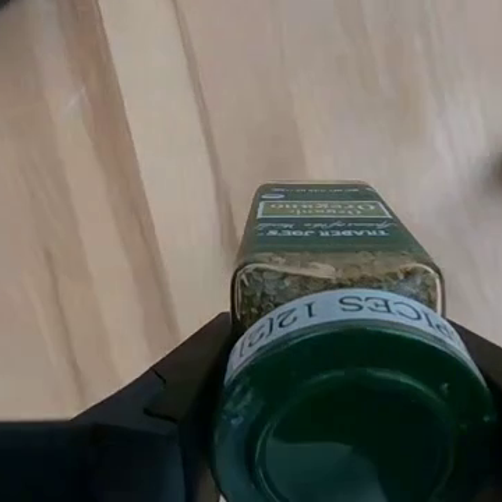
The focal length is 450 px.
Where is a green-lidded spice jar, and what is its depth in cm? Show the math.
Pixel: (359, 417)
Opposite edges: (237, 342), (460, 342)
Apparent span = 460 − 237 = 223 px
Actual span ≈ 3.4 cm
Distance = focal length × actual span / apparent span = 450 × 3.4 / 223 = 6.9 cm
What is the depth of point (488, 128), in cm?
23.0
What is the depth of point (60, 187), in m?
0.267
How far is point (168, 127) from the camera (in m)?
0.255
